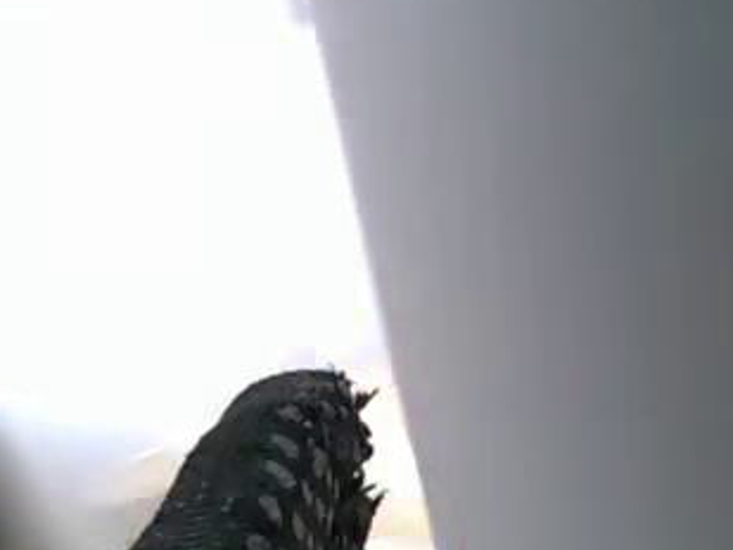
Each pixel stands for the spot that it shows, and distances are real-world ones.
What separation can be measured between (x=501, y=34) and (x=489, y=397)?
0.79 inches

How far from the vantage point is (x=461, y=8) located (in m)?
0.045

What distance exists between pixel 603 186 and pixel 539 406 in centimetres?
1.3

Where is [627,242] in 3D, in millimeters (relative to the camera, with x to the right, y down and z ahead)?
(12, -2, 45)

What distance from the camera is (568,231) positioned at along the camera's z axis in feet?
0.152

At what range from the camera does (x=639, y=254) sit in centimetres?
4.5

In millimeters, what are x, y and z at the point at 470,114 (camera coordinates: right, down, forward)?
(5, -8, 47)

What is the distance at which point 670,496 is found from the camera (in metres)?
0.048

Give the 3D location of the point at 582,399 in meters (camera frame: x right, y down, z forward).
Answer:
(0.011, 0.007, 0.049)

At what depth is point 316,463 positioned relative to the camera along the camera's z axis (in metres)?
0.080

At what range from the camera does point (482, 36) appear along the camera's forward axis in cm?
4.5

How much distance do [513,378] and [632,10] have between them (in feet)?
0.067

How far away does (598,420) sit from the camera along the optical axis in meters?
0.049

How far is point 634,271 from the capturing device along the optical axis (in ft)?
0.148

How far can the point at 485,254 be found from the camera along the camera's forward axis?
1.96 inches
